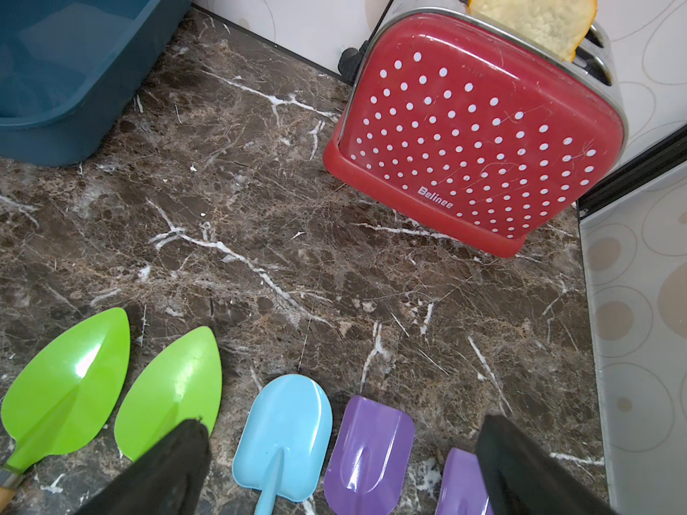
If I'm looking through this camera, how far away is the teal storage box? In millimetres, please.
236
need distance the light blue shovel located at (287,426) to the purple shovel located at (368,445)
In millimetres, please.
72
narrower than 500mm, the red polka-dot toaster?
yep
